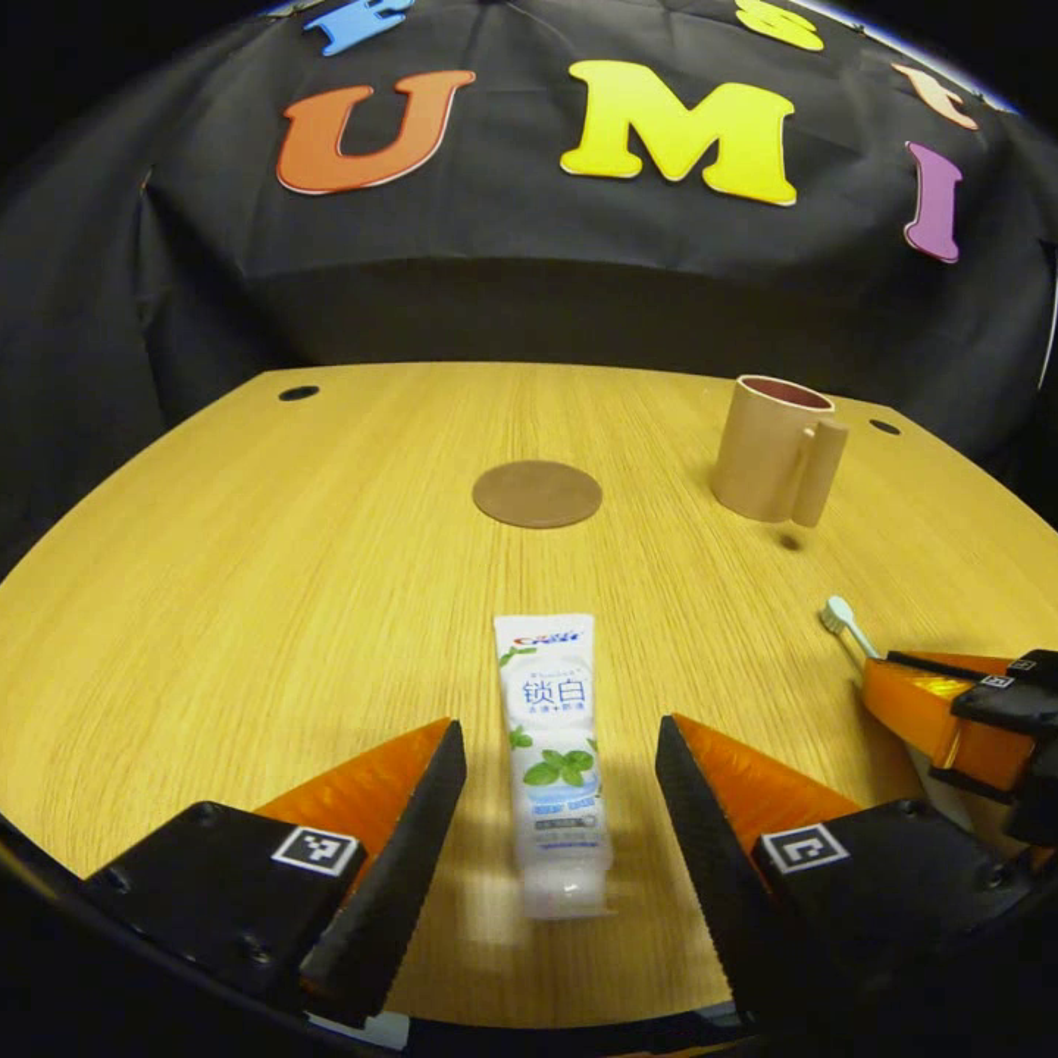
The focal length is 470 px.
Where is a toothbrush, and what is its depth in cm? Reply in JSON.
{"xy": [844, 620], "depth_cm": 21.7}
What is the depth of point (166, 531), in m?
0.247
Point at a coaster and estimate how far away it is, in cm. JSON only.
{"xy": [537, 495], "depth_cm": 31.7}
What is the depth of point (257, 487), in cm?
30.4
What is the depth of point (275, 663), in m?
0.180
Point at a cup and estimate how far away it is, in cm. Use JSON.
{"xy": [773, 448], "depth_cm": 26.9}
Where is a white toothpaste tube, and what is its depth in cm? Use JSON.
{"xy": [556, 764], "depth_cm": 14.7}
